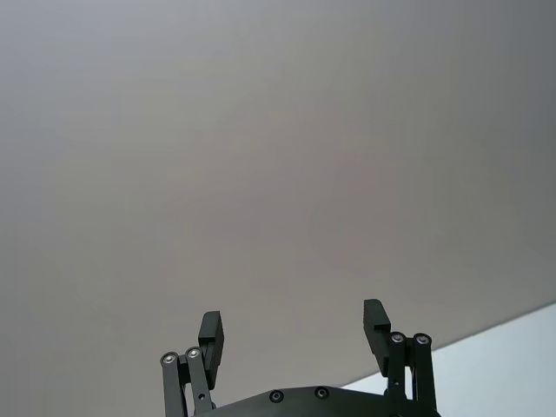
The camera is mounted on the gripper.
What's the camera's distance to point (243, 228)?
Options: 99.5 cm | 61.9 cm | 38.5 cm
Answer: 38.5 cm
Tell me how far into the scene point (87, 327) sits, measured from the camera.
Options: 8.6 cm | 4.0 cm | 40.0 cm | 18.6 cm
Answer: 40.0 cm
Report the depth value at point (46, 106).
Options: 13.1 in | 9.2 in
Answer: 13.1 in
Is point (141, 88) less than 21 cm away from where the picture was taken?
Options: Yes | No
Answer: No
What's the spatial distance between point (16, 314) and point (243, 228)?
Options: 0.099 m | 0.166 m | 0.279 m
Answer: 0.279 m
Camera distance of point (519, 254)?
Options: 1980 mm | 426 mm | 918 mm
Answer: 426 mm
